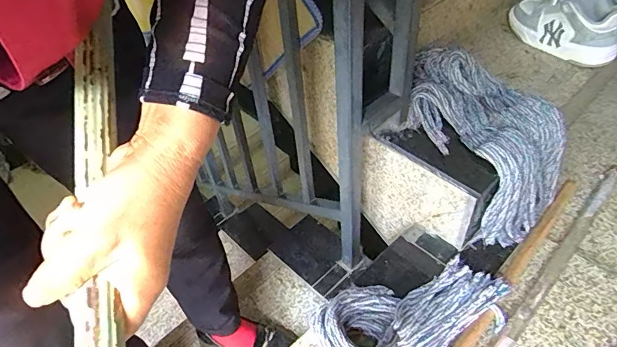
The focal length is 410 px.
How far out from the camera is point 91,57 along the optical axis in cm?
28.9

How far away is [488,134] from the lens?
0.72 meters

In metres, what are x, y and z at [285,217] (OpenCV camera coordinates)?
(-0.069, 0.133, 1.243)

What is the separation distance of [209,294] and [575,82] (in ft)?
2.71

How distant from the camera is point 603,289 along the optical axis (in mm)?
713

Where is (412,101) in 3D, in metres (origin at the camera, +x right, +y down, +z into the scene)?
(0.198, -0.137, 0.786)

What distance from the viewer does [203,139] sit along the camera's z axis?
0.26 meters

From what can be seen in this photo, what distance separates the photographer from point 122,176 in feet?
0.79

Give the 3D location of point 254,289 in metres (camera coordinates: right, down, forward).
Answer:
(-0.122, 0.266, 0.944)

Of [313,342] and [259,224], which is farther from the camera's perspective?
[259,224]

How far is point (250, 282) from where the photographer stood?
0.96m

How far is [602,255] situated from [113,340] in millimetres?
838

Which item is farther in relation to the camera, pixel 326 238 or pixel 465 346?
pixel 326 238

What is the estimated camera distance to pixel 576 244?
779 mm

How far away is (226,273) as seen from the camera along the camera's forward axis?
0.72 metres

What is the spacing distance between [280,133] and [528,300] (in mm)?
650

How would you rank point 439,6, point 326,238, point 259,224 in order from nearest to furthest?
point 439,6, point 326,238, point 259,224

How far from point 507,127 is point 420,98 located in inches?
6.34

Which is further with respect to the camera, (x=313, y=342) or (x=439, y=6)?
(x=439, y=6)

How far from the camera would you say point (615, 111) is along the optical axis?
102.0 centimetres

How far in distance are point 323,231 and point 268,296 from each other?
23.3 cm

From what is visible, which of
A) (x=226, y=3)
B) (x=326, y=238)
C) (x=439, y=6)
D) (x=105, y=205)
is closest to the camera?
(x=105, y=205)

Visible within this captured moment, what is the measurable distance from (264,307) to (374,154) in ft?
1.36
